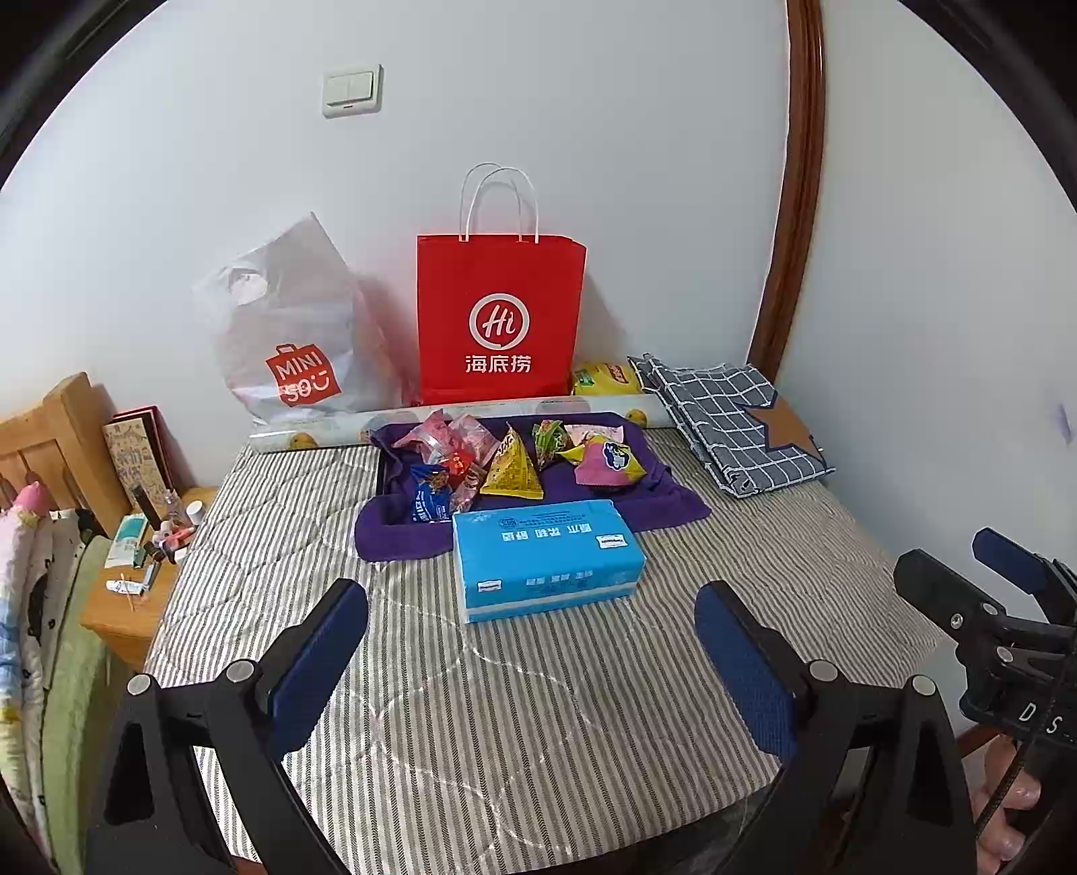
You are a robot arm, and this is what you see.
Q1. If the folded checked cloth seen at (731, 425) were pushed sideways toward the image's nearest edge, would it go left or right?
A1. right

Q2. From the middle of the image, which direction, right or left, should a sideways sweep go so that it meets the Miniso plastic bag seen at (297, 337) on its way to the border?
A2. left

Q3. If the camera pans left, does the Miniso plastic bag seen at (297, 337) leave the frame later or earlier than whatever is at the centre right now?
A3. later

